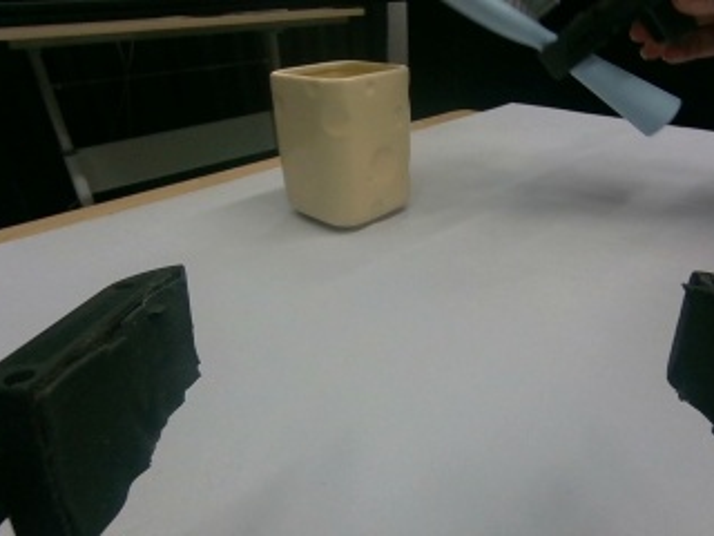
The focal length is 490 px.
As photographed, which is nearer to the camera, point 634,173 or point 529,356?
point 529,356

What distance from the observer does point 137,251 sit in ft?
1.218

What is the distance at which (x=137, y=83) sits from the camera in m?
1.709

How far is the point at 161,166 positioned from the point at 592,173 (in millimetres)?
1726

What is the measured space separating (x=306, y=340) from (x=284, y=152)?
0.177 metres

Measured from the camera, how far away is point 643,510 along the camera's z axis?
0.531 feet

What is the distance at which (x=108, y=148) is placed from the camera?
5.681 feet

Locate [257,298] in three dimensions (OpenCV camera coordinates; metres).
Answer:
(-0.060, 0.018, 0.302)

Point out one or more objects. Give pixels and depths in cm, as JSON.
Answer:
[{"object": "brush handle", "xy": [616, 90], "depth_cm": 32.4}, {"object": "cup", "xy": [344, 139], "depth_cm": 34.0}]

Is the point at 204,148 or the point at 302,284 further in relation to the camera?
the point at 204,148

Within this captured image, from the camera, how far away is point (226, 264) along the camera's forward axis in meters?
0.344

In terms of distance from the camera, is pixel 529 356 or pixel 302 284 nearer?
pixel 529 356

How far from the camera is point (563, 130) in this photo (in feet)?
1.966

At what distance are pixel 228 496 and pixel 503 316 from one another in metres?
0.166

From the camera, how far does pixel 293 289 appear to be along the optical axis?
308mm

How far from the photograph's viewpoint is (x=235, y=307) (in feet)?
0.968

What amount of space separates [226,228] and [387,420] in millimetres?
243

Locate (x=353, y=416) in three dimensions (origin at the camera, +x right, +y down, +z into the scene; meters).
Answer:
(-0.001, 0.065, 0.211)
